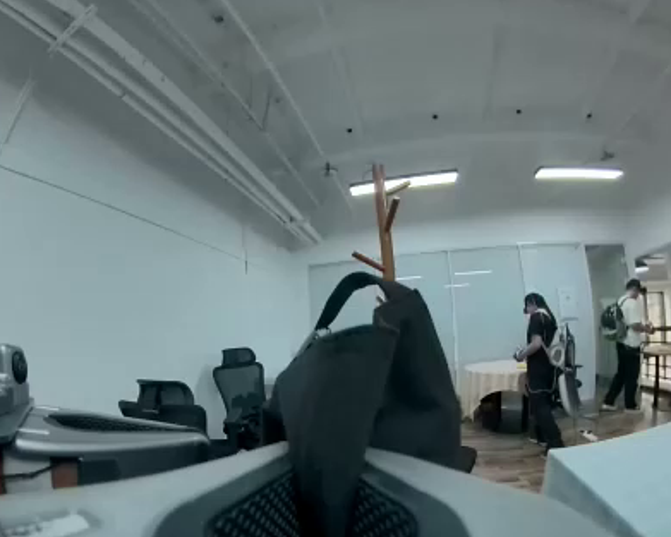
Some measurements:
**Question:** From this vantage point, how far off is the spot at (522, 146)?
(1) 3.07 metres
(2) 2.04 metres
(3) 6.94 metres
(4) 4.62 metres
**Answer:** 1

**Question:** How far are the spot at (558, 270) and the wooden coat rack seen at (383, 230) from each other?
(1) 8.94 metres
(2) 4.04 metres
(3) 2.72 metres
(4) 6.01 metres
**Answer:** 2

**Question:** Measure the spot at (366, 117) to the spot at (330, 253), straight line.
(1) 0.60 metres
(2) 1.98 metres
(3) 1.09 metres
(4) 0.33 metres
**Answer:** 2

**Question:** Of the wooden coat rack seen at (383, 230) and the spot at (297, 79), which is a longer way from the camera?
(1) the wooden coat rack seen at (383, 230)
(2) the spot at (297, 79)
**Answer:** 2

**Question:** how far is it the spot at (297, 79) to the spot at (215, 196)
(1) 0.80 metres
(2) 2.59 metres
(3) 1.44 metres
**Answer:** 3

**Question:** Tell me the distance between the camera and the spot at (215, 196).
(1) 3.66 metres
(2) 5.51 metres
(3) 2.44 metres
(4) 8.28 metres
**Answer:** 3

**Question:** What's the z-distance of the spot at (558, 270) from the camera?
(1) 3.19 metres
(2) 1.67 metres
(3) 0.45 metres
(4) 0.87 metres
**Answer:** 1

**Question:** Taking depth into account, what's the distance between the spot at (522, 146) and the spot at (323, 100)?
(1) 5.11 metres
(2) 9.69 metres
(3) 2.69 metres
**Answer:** 3

